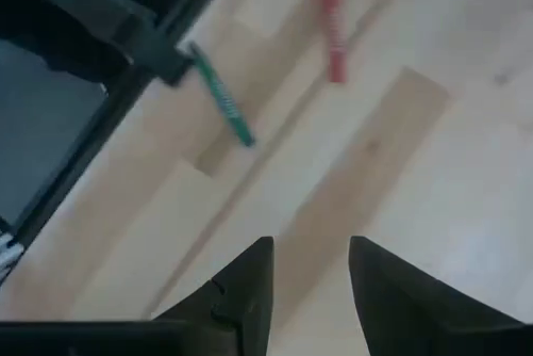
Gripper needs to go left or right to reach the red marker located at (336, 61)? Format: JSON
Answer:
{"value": "right"}
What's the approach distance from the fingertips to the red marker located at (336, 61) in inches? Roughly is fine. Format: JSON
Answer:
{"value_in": 6}
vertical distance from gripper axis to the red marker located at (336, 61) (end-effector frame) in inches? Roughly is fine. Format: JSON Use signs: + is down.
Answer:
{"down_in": -2}
